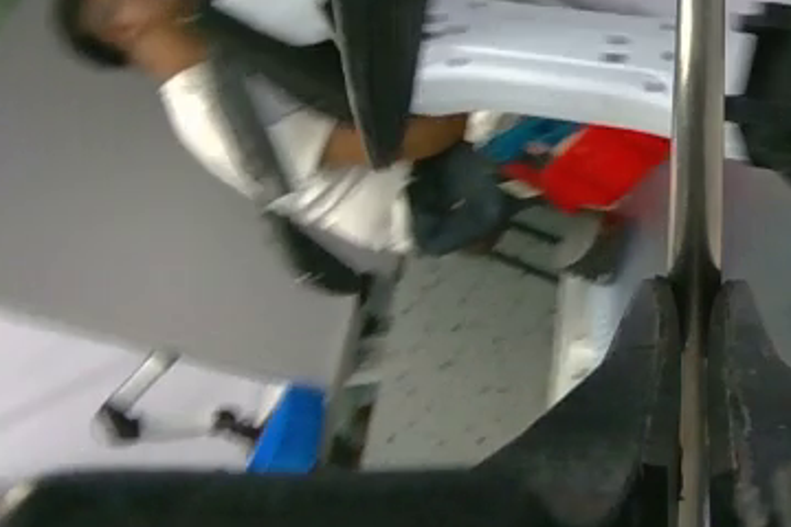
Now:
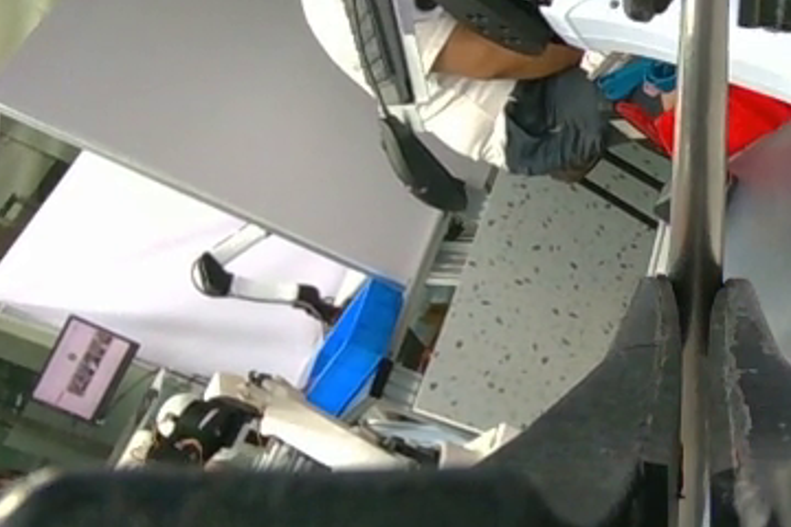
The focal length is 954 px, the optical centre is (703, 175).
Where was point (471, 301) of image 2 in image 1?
[396, 394]
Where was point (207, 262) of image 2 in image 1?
[110, 413]
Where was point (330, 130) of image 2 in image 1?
[224, 245]
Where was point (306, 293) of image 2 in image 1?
[222, 419]
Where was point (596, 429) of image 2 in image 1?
on the gripper
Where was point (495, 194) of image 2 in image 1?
[405, 281]
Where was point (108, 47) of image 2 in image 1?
out of view
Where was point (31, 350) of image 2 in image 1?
out of view
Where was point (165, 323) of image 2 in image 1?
hidden
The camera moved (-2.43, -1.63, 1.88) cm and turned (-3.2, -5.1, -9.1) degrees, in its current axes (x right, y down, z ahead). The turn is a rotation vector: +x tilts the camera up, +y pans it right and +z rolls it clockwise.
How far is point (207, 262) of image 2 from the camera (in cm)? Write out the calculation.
In image 1: (110, 413)
Lens distortion: small
Without the rotation = (110, 413) rotated by (3.2, 5.1, 9.1) degrees = (203, 263)
Disparity in x = 203 − 207 = -4 px, too small to triangulate
Depth by eye ≈ 304.7 cm
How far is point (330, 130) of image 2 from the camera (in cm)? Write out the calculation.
In image 1: (224, 245)
Lens distortion: small
Without the rotation = (224, 245) rotated by (3.2, 5.1, 9.1) degrees = (325, 123)
Disparity in y = 123 − 130 = -7 px, too small to triangulate
Depth by eye ≈ 222.7 cm
